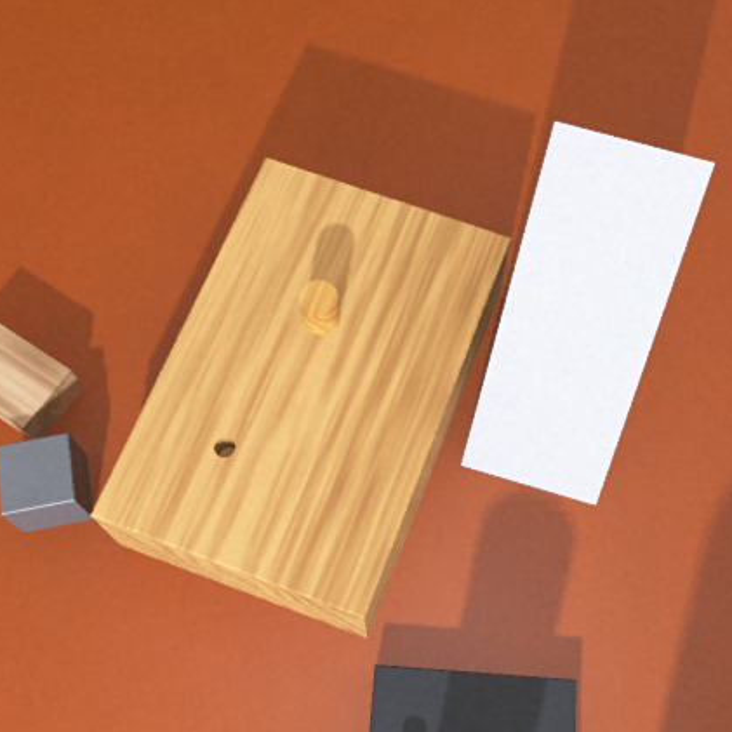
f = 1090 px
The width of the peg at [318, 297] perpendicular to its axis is 1 centimeter.
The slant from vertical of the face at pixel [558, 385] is 43°.
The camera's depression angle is 67°.
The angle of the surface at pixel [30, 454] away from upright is 90°.
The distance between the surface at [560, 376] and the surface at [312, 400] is 7 centimeters.
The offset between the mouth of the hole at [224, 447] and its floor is 1 centimeter.
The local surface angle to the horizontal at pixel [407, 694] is 0°.
